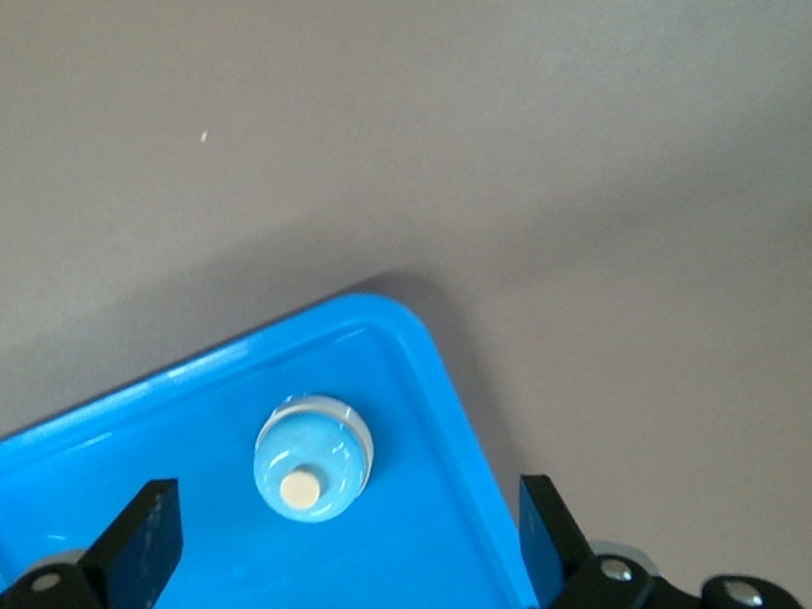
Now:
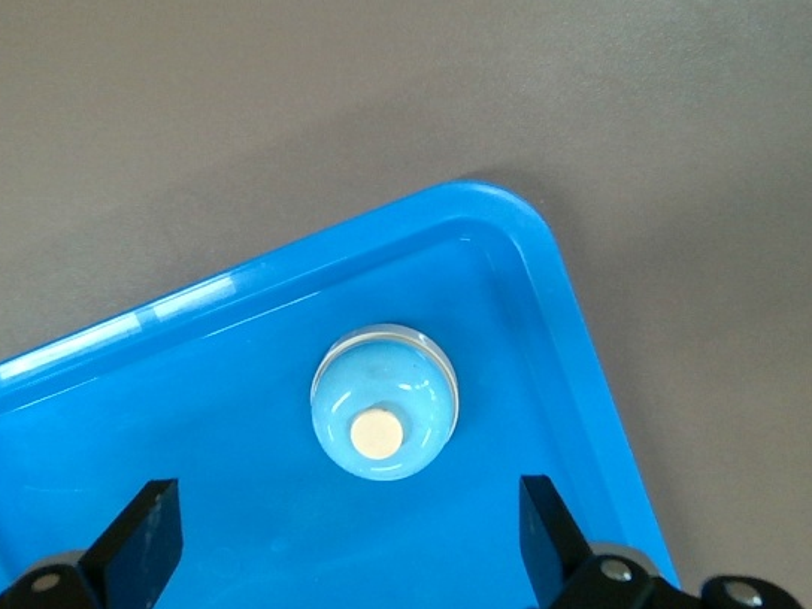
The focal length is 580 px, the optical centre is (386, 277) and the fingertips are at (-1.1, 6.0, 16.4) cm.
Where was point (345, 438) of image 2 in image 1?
[277, 491]
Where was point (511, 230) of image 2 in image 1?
[399, 333]
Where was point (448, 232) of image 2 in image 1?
[354, 330]
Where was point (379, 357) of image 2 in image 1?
[303, 428]
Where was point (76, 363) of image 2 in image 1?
[71, 434]
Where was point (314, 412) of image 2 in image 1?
[255, 470]
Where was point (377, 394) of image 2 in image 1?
[300, 458]
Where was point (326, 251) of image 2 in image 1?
[257, 349]
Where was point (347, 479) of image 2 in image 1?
[282, 522]
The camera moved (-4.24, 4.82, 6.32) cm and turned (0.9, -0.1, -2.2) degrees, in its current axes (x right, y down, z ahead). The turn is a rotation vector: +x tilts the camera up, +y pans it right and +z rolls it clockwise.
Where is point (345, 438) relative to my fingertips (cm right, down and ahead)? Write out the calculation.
Same point in image 1: (277, 491)
Lens distortion: small
With the camera's turn undone = (277, 491) rotated by (-0.9, 0.1, 2.2) degrees = (269, 497)
Disparity in x = 269 - 345 = -76 px
Pixels from centre = 269 - 386 = -117 px
Depth = (focal length * move right - pixels from centre * move ahead) / disparity = (580 * (-4.24) - (-117) * 6.32) / (-76) = (-2459.2 - (-739.44)) / (-76) = -1719.76 / (-76) = 22.6 cm
Right of the camera = (x - centre x) * depth / focal length = (345 - 386) * 22.6 / 580 = -1.6 cm
Down from the camera = (y - centre y) * depth / focal length = (438 - 277) * 22.6 / 580 = 6.3 cm
Offset = (right, down, depth) - fingertips = (-1.6, 6.3, 22.6) - (-1.1, 6.0, 16.4) = (-0.5, 0.3, 6.2) cm
Would closing now pinch that exact spot? no
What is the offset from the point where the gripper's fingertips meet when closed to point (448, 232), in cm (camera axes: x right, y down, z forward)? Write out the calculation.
Same point in image 1: (354, 330)
Lens distortion: small
With the camera's turn undone = (354, 330) rotated by (-0.9, 0.1, 2.2) degrees = (353, 338)
Disparity in y = 338 - 232 = 106 px
Pixels from centre = 338 - 277 = 61 px
Depth = (focal length * move down - pixels from centre * move ahead) / disparity = (580 * 4.82 - 61 * 6.32) / 106 = (2795.6 - 385.52) / 106 = 2410.08 / 106 = 22.7 cm
Right of the camera = (x - centre x) * depth / focal length = (448 - 386) * 22.7 / 580 = 2.4 cm
Down from the camera = (y - centre y) * depth / focal length = (232 - 277) * 22.7 / 580 = -1.8 cm
Offset = (right, down, depth) - fingertips = (2.4, -1.8, 22.7) - (-1.1, 6.0, 16.4) = (3.5, -7.8, 6.3) cm
Would closing now pinch that exact spot? no
